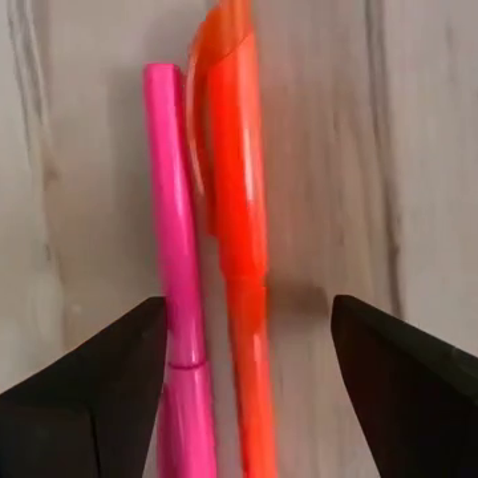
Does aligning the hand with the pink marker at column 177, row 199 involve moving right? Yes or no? no
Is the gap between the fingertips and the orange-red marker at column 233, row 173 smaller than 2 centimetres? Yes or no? no
